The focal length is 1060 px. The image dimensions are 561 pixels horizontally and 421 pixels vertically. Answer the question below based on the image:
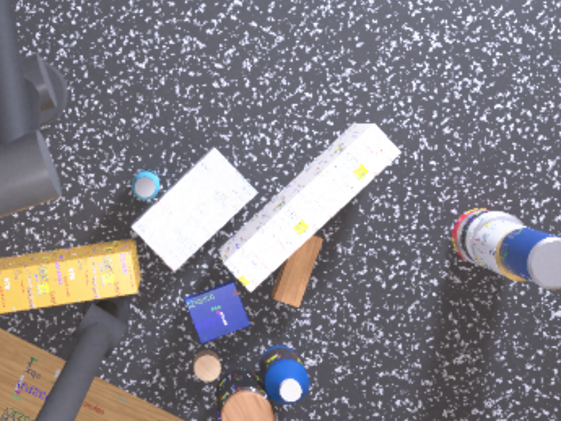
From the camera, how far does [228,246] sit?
1593 mm

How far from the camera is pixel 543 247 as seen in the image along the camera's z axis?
4.426 ft

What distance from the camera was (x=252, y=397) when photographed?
60.45 inches

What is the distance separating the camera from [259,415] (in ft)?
5.05

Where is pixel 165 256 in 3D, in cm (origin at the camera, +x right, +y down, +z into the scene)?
(-17.3, 6.9, 157.7)

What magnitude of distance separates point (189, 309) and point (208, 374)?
0.343 ft

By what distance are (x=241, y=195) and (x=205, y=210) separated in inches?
2.27

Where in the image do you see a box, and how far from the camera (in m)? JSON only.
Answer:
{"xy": [308, 203], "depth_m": 1.489}

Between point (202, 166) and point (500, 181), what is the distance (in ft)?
1.53

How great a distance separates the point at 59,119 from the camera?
1.61 metres

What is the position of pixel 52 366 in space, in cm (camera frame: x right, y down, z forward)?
(-50.3, 34.7, 230.3)

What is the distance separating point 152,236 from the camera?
157.2 cm

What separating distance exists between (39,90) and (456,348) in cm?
77.0

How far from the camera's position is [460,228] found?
1.65 m

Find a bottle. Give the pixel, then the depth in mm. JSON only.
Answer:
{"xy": [283, 376], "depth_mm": 1541}

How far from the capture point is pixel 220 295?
5.331 ft

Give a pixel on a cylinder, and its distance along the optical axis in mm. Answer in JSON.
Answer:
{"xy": [207, 366], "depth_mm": 1624}
